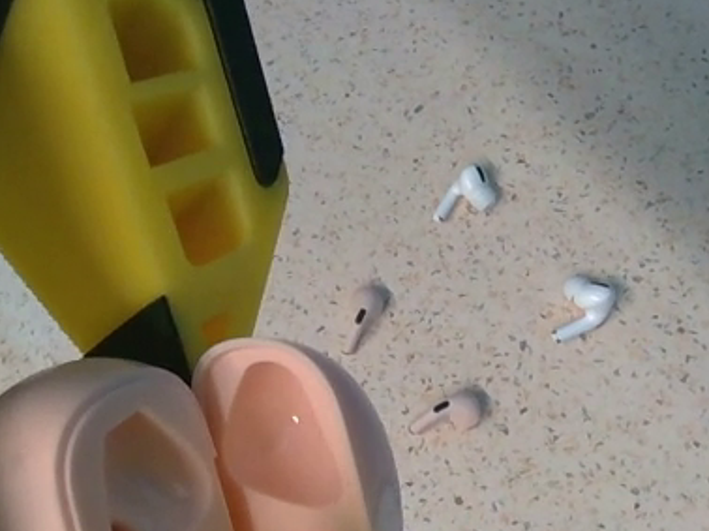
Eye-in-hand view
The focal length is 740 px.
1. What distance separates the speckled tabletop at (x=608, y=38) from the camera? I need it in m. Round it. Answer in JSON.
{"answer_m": 0.37}
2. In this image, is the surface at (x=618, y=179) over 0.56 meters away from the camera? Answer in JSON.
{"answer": false}
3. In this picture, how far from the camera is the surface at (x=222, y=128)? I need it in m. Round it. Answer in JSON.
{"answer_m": 0.10}
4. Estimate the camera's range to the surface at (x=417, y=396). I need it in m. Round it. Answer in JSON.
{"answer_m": 0.33}
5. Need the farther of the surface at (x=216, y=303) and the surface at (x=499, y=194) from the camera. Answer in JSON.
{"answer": "surface at (x=499, y=194)"}
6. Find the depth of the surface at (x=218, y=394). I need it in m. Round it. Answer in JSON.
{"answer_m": 0.09}
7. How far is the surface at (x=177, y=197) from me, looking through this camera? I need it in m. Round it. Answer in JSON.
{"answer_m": 0.09}
